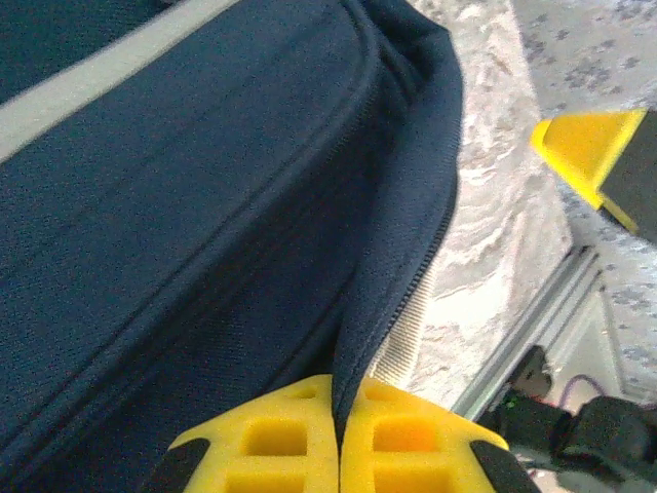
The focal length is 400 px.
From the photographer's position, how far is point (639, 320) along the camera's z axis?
0.630 metres

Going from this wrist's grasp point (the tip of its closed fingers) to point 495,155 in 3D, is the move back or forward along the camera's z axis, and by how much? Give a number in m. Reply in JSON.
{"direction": "forward", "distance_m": 0.350}

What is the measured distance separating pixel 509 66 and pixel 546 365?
371 millimetres

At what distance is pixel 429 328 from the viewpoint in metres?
0.383

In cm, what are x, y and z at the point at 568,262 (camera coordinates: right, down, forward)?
(33.6, 2.2, 57.2)

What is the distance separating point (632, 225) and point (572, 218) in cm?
51.0

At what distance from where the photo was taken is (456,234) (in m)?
0.405

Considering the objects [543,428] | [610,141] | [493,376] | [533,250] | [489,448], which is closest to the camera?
[489,448]

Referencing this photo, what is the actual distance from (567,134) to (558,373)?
1.574 feet

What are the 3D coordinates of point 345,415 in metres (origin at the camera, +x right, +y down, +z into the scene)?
(0.002, 0.029, 0.070)

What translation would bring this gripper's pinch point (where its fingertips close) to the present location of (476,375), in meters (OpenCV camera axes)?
(0.154, 0.104, 0.341)

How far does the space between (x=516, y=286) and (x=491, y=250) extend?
71 mm

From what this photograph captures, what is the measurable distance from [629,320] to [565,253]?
21.0 cm

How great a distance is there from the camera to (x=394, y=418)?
7.0 centimetres

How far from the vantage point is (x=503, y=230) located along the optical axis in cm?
45.7

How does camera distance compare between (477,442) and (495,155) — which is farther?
(495,155)

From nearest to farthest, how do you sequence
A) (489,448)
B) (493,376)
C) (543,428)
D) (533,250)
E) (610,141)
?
1. (489,448)
2. (610,141)
3. (543,428)
4. (493,376)
5. (533,250)

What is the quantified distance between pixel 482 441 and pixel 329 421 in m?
0.025

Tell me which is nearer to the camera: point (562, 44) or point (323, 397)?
point (323, 397)

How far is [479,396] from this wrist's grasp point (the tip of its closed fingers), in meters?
0.398

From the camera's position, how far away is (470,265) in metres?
0.421

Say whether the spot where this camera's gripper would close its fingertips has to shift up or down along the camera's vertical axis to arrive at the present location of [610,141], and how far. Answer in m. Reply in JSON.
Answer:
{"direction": "up", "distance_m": 0.080}

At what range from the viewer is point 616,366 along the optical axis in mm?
679

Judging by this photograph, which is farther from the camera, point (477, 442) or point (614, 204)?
point (614, 204)

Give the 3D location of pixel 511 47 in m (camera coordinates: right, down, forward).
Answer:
(0.205, -0.229, 0.458)

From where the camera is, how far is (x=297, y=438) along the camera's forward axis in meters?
0.071

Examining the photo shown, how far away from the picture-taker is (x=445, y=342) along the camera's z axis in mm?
398
